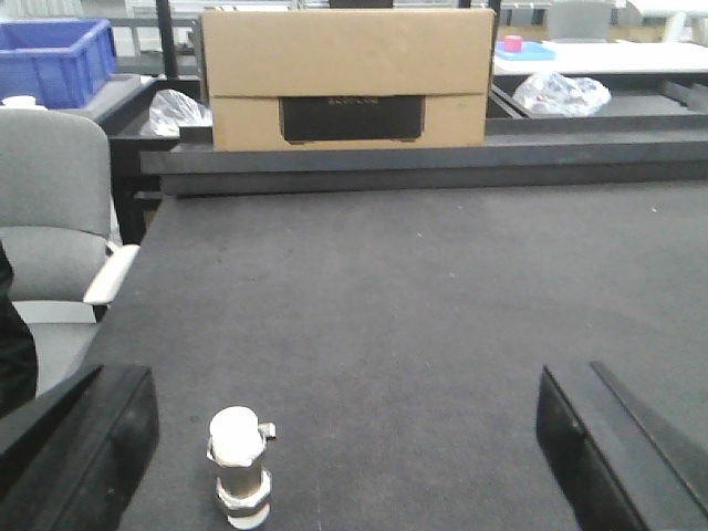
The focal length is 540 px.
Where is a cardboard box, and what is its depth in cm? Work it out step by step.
Location: (308, 77)
Endpoints: (208, 81), (487, 76)
Apparent size = √((487 − 208)² + (81 − 76)²) = 279 px
Real size ≈ 44.7 cm
Distance from the camera = focal length × real size ÷ apparent size = 540 × 44.7 ÷ 279 = 86.5 cm
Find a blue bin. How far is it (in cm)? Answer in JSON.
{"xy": [58, 61], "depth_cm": 132.4}
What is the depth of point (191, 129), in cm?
110.2
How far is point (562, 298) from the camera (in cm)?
66.3
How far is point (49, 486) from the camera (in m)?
0.075
